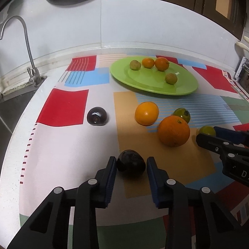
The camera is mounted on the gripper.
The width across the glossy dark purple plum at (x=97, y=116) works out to 1.1 inches.
